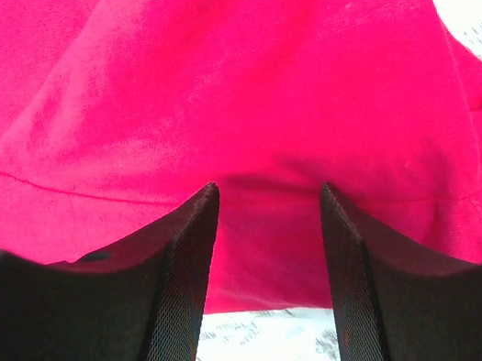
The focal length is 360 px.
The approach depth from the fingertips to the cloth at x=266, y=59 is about 3.3 cm.
